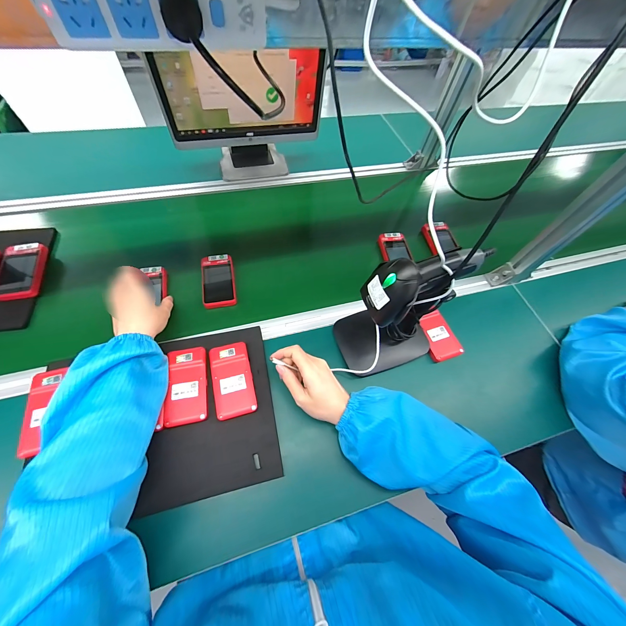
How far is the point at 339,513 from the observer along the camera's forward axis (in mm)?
400

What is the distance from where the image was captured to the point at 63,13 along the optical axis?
0.23m

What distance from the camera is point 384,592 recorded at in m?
0.25

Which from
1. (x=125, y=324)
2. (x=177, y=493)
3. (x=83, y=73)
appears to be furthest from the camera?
(x=83, y=73)

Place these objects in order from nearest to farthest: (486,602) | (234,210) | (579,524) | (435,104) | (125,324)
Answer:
1. (486,602)
2. (125,324)
3. (579,524)
4. (435,104)
5. (234,210)

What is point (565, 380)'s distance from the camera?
1.611 ft

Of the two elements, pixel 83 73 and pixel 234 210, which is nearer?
pixel 234 210

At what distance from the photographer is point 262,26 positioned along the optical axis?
0.896 ft

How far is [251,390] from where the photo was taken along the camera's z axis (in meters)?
0.44

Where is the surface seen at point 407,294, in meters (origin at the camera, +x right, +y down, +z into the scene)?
(0.113, -0.023, 0.322)

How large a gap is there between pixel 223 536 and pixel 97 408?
236 millimetres

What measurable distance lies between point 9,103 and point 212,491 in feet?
6.68

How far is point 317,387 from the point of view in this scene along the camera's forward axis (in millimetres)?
397

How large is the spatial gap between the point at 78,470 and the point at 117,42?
429mm

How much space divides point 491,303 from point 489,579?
22.64 inches

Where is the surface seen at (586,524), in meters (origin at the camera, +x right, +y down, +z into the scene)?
(0.563, 0.436, 0.550)

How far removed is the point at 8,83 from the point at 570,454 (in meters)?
2.50

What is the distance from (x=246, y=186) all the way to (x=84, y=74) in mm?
1570

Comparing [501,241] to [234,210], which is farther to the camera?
[234,210]

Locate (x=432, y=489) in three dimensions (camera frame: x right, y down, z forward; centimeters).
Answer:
(17.2, 25.4, 38.4)

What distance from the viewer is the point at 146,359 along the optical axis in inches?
15.85

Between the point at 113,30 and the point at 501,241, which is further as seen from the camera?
the point at 501,241

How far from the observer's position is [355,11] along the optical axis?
11.96 inches
